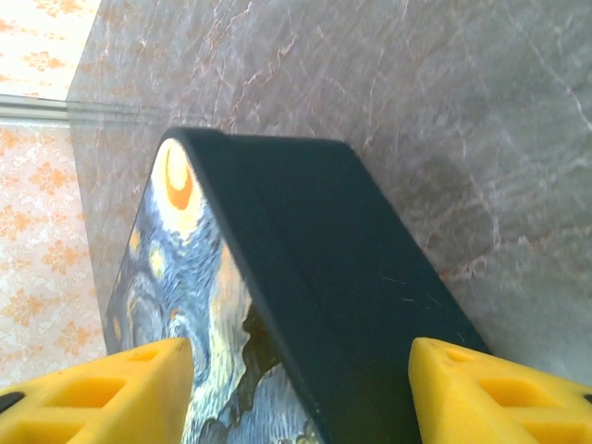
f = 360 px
The point at (417, 41) sits 0.13 m from the camera.
Looking through the camera, the point at (87, 131) is about 0.51 m away.
In this image, the depth of the point at (107, 23) is roughly 0.39 m.
The z-distance from the camera to the point at (545, 79) is 0.10 m.
